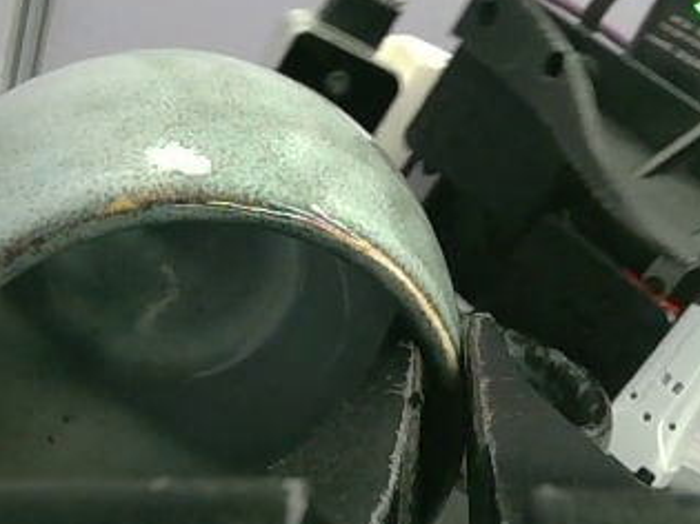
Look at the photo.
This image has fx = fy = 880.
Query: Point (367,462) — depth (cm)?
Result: 9 cm
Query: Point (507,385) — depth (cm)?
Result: 11 cm
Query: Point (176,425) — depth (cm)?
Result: 16 cm
